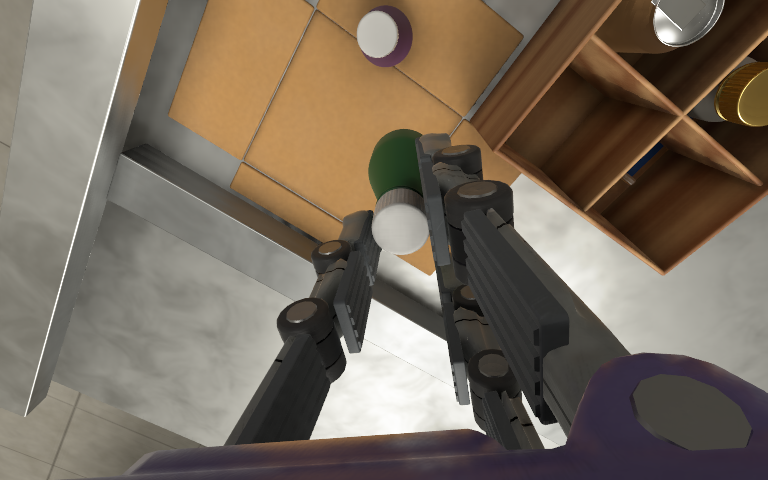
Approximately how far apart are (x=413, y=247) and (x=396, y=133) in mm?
86

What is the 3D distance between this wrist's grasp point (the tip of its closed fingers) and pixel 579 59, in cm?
19.6

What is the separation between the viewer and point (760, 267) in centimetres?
35.0

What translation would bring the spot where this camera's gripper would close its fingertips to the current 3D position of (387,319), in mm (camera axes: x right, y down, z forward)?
(-4, 75, 218)

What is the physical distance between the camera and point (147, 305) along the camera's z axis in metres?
0.423

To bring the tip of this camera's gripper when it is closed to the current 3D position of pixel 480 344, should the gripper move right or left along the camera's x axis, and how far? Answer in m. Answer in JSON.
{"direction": "right", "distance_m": 0.023}

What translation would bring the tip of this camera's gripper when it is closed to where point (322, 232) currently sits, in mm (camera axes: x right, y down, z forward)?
(-67, -10, 212)

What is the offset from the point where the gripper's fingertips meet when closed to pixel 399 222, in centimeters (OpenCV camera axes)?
(-0.1, -0.9, -1.1)

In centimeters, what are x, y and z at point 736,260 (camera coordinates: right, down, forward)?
(33.2, 1.9, 34.9)

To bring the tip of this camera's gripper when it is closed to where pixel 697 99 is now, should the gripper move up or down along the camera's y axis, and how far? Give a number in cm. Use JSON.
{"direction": "up", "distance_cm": 8.0}

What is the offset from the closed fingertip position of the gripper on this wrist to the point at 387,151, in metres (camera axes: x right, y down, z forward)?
(-0.005, -0.046, 0.036)

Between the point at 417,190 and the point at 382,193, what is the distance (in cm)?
1.4

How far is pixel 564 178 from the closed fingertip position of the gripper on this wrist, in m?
0.186

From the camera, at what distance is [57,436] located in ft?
6.238

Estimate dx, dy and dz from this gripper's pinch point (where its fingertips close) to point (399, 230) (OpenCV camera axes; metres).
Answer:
(-0.001, -0.006, -0.010)

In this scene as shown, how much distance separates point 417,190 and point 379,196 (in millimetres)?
16

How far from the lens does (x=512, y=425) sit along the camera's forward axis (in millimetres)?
91

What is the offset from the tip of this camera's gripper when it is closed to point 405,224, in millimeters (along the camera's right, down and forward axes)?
(1, -9, -11)

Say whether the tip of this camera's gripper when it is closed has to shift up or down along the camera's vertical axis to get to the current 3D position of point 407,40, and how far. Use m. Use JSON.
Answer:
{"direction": "up", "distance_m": 0.134}

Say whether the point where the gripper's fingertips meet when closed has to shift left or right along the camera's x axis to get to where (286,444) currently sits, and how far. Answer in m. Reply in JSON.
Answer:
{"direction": "left", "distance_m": 0.018}
